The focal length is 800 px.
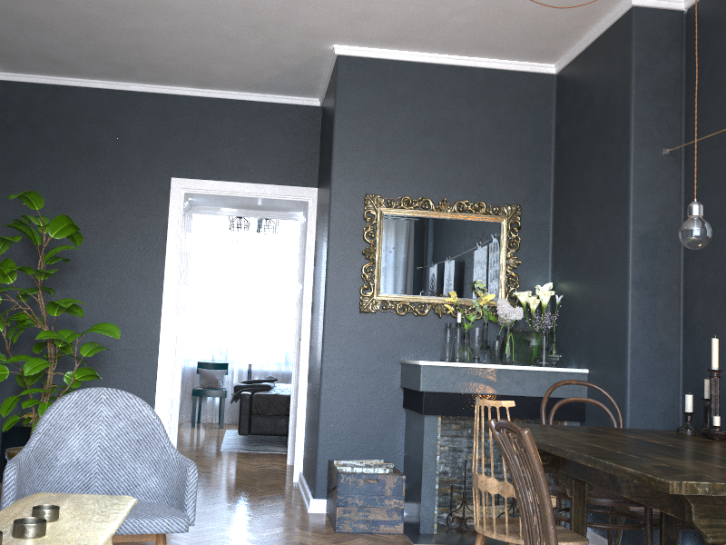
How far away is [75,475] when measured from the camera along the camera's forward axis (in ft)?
9.62

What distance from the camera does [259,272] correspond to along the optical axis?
10777 millimetres

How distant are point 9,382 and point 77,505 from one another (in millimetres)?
4215

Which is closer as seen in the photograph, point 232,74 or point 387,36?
point 387,36

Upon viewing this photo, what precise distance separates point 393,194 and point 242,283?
575 cm

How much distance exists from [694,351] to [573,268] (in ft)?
3.36

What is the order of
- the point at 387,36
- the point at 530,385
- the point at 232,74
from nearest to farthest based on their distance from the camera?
the point at 530,385 → the point at 387,36 → the point at 232,74

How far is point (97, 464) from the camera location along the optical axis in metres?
2.98

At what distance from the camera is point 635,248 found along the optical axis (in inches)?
169

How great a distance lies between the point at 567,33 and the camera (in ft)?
16.3

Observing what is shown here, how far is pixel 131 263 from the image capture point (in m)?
6.11

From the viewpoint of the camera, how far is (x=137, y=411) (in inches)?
120

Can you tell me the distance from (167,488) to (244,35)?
3235 mm

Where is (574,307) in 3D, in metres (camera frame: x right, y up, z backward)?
(1.29, -0.21, -4.96)

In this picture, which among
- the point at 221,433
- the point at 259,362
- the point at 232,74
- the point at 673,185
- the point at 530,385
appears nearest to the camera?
the point at 673,185

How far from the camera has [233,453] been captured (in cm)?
758

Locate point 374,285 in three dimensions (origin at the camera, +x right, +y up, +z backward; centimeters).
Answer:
(7, -8, -517)

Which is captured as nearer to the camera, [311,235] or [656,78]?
[656,78]

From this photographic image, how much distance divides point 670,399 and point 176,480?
104 inches

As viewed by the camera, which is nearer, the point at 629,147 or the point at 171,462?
the point at 171,462

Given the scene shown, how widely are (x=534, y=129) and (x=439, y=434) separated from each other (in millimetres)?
2183

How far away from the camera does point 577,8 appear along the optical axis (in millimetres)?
4610

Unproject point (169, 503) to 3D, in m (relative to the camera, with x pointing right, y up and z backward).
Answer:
(-0.71, -0.84, -2.92)
